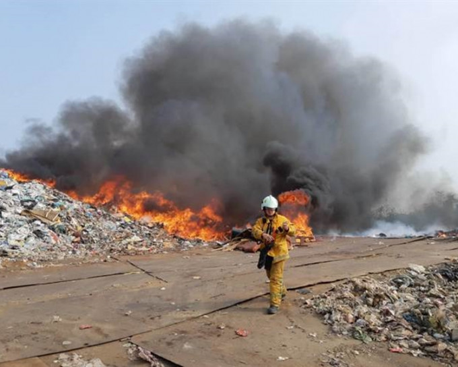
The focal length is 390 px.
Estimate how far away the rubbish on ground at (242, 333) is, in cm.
450.8
